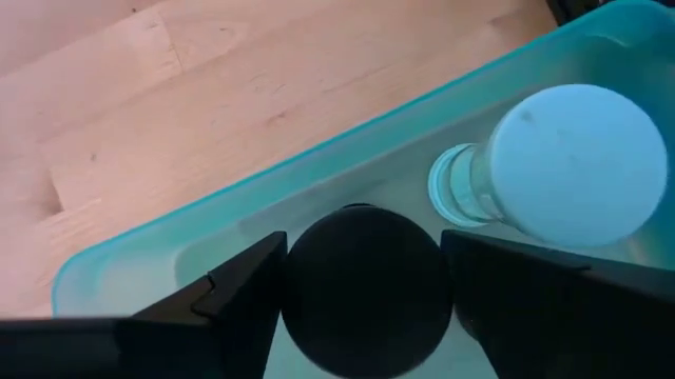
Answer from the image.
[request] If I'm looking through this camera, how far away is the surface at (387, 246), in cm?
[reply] 8.8cm.
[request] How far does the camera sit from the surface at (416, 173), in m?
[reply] 0.192m.
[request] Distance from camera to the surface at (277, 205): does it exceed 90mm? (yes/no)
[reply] Yes.
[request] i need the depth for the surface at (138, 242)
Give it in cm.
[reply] 19.9cm.
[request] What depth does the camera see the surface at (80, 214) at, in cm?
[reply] 20.4cm.
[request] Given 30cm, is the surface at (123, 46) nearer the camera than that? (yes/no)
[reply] Yes.
